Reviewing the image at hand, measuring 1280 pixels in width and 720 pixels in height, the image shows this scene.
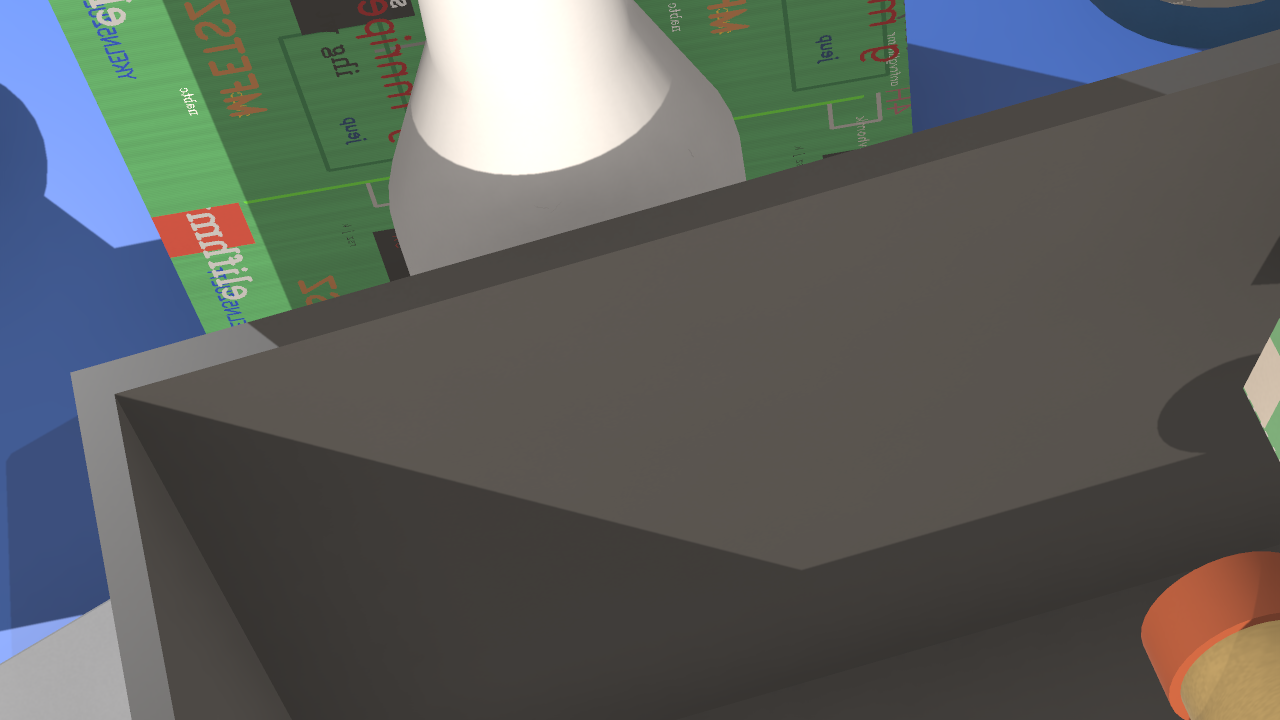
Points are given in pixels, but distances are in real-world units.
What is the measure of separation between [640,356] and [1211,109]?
97mm

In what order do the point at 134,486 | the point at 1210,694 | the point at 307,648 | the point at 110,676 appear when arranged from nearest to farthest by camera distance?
the point at 134,486, the point at 1210,694, the point at 307,648, the point at 110,676

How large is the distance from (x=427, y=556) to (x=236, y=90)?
0.11 meters

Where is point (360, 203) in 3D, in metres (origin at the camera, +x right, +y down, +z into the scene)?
(-0.057, -0.032, 0.580)

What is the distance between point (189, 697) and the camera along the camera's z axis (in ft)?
1.36

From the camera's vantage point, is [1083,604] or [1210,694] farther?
[1083,604]

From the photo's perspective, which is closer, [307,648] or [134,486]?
[134,486]

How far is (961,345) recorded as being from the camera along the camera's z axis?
0.48m

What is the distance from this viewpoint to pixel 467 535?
1.594ft

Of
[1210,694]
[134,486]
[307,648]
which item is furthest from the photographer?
[307,648]

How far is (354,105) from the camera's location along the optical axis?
552mm

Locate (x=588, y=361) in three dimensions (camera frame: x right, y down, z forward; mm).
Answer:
(-8, 0, 450)

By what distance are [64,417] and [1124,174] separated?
10.87 inches

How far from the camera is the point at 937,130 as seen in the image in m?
0.43

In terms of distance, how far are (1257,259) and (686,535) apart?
111 mm

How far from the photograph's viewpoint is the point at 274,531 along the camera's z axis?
0.47 metres

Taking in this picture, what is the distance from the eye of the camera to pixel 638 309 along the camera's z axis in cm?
44.1

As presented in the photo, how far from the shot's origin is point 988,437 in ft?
1.66

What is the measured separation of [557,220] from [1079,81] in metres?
0.23

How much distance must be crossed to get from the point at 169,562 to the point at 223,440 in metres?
0.02

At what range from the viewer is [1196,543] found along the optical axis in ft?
1.84

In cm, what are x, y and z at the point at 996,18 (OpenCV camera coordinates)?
(8.2, -7.9, 65.3)

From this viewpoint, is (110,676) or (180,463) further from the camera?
(110,676)
